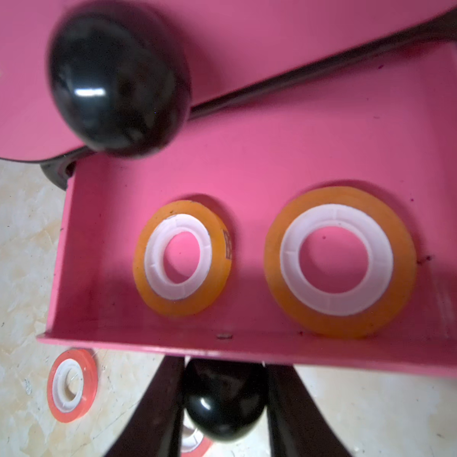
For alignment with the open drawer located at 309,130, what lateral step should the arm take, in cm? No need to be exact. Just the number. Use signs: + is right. 4
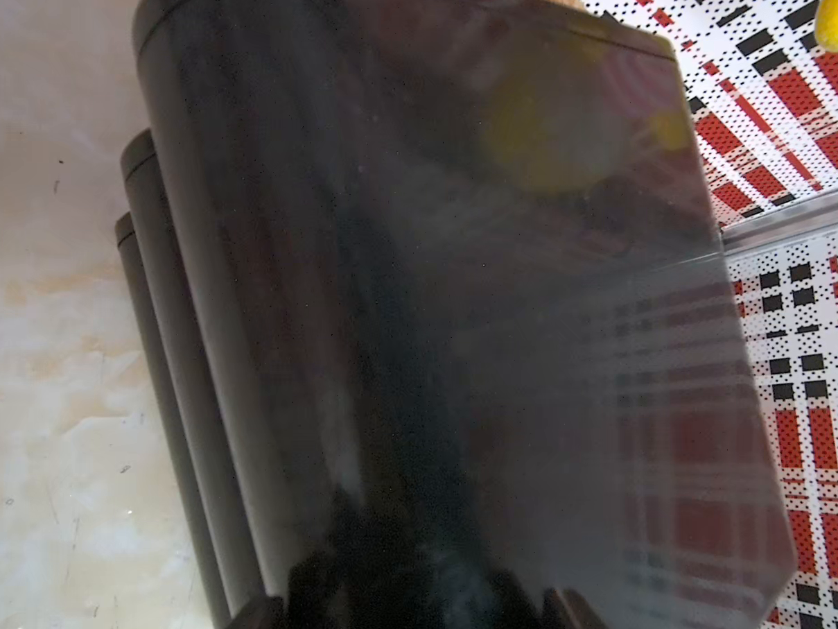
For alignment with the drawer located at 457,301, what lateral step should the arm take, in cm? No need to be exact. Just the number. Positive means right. 1
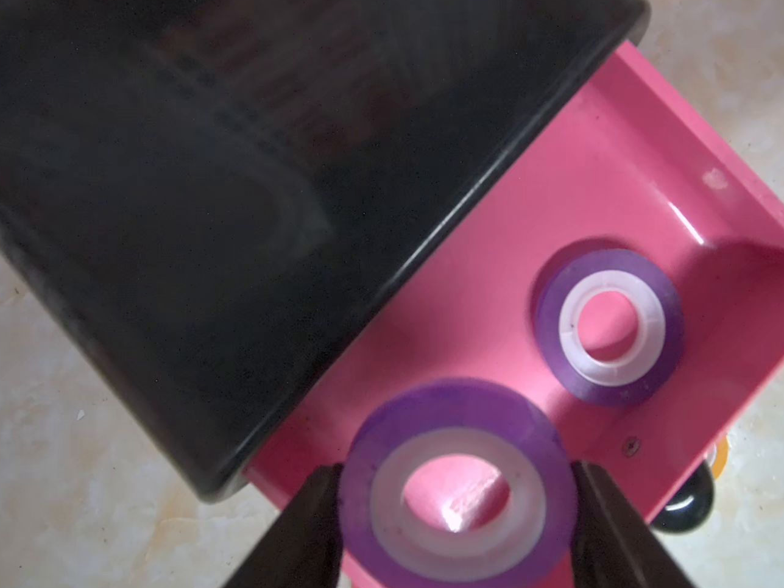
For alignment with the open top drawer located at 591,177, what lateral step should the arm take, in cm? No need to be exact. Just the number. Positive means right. 5
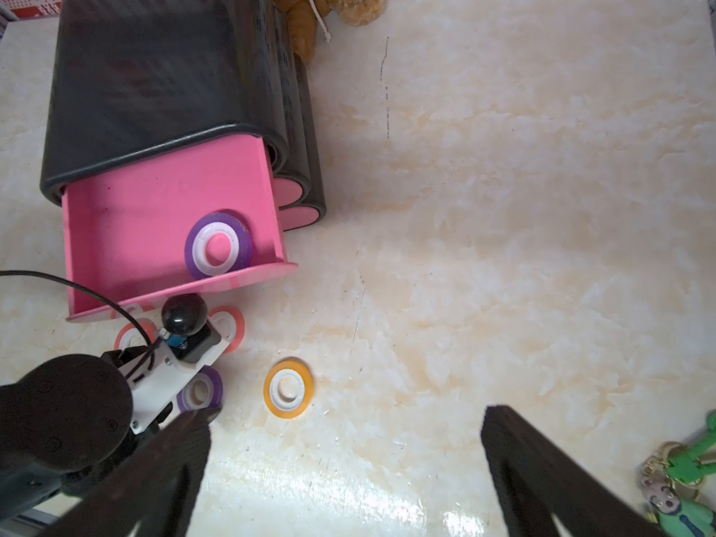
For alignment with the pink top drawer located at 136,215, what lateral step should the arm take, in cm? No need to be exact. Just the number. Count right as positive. -18
